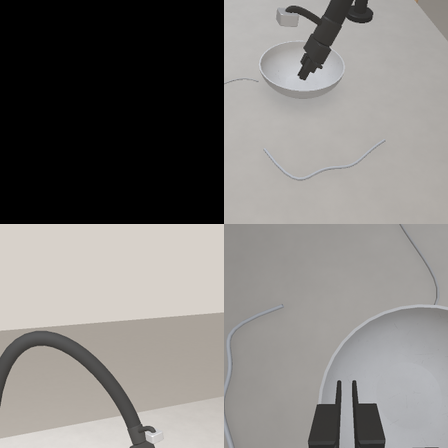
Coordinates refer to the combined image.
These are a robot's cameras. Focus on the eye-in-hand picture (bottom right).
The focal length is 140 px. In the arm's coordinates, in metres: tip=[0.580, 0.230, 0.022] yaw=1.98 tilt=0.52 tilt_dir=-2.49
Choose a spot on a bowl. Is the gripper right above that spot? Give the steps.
Bowl: pixel (432, 382)
Spot straight below the gripper: (352, 376)
Gap right in the picture ≈ 0.100 m
Gap up in the picture ≈ -0.008 m
Picture right, in the arm's axes = (cos(yaw), sin(yaw)) = (cos(1.98), sin(1.98)) = (-0.398, 0.917)
Picture up, in the arm's axes = (-sin(yaw), cos(yaw)) = (-0.917, -0.398)
Move = gap right × picture right + gap up × picture up = 0.100 × (-0.398, 0.917) + (-0.008) × (-0.917, -0.398) = (-0.032, 0.095) m
Target = tip + move = (0.580, 0.230) + (-0.032, 0.095) = (0.548, 0.325) m
Distance to move = √((-0.032)² + 0.095²) = 0.100 m
Lined up (within 0.02 m)? 0.100 ≥ 0.02, so no
